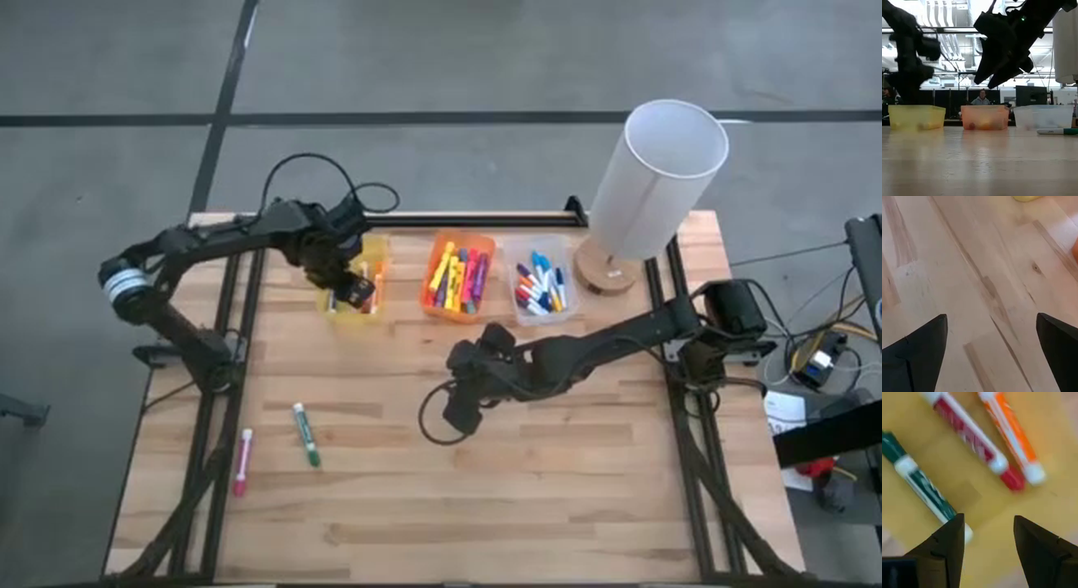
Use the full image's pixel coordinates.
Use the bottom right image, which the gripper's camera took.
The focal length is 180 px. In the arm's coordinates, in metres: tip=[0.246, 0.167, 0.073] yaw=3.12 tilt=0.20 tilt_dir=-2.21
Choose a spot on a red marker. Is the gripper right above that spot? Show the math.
Red marker: pixel (976, 443)
Where the gripper would land: (977, 497)
Error right in the image ≈ -0.003 m
Error up in the image ≈ 0.051 m
Image right, in the arm's axes = (cos(yaw), sin(yaw)) = (cos(3.12), sin(3.12)) = (-1.000, 0.022)
Image up, in the arm's axes = (-sin(yaw), cos(yaw)) = (-0.022, -1.000)
Move = error right * image right + error up * image up = -0.003 * (-1.000, 0.022) + 0.051 * (-0.022, -1.000) = (0.002, -0.051) m
Target = tip + move = (0.246, 0.167) + (0.002, -0.051) = (0.248, 0.116) m
Distance to move = sqrt(0.002^2 + (-0.051)^2) = 0.051 m
Lined up (within 0.02 m)? 0.051 >= 0.02, so no
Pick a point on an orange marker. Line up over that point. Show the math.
Orange marker: pixel (1011, 432)
Where the gripper would land: (977, 497)
Error right in the image ≈ 0.026 m
Error up in the image ≈ 0.061 m
Image right, in the arm's axes = (cos(yaw), sin(yaw)) = (cos(3.12), sin(3.12)) = (-1.000, 0.022)
Image up, in the arm's axes = (-sin(yaw), cos(yaw)) = (-0.022, -1.000)
Move = error right * image right + error up * image up = 0.026 * (-1.000, 0.022) + 0.061 * (-0.022, -1.000) = (-0.027, -0.060) m
Target = tip + move = (0.246, 0.167) + (-0.027, -0.060) = (0.219, 0.107) m
Distance to move = sqrt((-0.027)^2 + (-0.060)^2) = 0.066 m
Lined up to begin with (within 0.02 m)? 0.066 >= 0.02, so no
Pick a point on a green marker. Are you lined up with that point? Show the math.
Green marker: pixel (917, 481)
Where the gripper would land: (977, 497)
Error right in the image ≈ -0.054 m
Error up in the image ≈ 0.020 m
Image right, in the arm's axes = (cos(yaw), sin(yaw)) = (cos(3.12), sin(3.12)) = (-1.000, 0.022)
Image up, in the arm's axes = (-sin(yaw), cos(yaw)) = (-0.022, -1.000)
Move = error right * image right + error up * image up = -0.054 * (-1.000, 0.022) + 0.020 * (-0.022, -1.000) = (0.054, -0.021) m
Target = tip + move = (0.246, 0.167) + (0.054, -0.021) = (0.300, 0.146) m
Distance to move = sqrt(0.054^2 + (-0.021)^2) = 0.058 m
Lined up (within 0.02 m)? 0.058 >= 0.02, so no
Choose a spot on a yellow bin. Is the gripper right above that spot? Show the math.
Yellow bin: pixel (1061, 512)
Where the gripper would land: (977, 497)
Error right in the image ≈ 0.093 m
Error up in the image ≈ -0.019 m
Image right, in the arm's axes = (cos(yaw), sin(yaw)) = (cos(3.12), sin(3.12)) = (-1.000, 0.022)
Image up, in the arm's axes = (-sin(yaw), cos(yaw)) = (-0.022, -1.000)
Move = error right * image right + error up * image up = 0.093 * (-1.000, 0.022) + (-0.019) * (-0.022, -1.000) = (-0.093, 0.021) m
Target = tip + move = (0.246, 0.167) + (-0.093, 0.021) = (0.153, 0.188) m
Distance to move = sqrt((-0.093)^2 + 0.021^2) = 0.095 m
Lined up (within 0.02 m)? 0.095 >= 0.02, so no
